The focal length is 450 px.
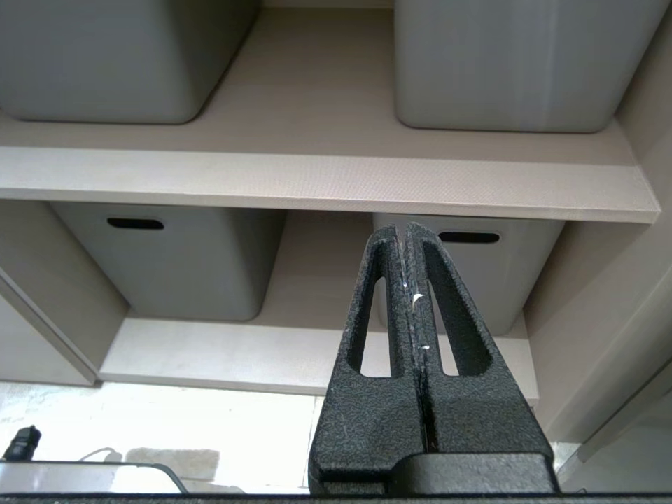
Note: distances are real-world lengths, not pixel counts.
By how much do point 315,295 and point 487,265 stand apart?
34.1cm

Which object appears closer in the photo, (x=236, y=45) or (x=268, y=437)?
(x=236, y=45)

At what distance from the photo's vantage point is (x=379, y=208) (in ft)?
1.401

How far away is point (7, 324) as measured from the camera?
2.059ft

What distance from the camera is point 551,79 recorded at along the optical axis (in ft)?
1.358

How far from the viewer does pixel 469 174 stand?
43.6cm

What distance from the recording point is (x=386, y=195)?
42.3 centimetres

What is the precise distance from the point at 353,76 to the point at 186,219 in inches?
11.16

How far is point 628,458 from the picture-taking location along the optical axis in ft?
1.508

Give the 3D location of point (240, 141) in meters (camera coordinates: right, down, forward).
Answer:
(-0.102, -0.117, 0.488)

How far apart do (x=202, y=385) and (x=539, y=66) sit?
2.211 feet

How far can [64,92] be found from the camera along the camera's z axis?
483 mm

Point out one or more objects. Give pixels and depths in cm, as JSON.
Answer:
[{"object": "grey tubs", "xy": [181, 258], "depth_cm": 67.3}]

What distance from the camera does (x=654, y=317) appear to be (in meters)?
0.428

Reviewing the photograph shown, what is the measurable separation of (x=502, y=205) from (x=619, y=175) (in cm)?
12.9

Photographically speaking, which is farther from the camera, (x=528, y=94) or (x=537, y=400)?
(x=537, y=400)

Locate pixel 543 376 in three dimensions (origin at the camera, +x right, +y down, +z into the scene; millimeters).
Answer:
(326, 196, 692)

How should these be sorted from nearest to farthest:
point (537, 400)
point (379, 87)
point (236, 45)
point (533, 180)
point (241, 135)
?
point (533, 180), point (241, 135), point (379, 87), point (236, 45), point (537, 400)
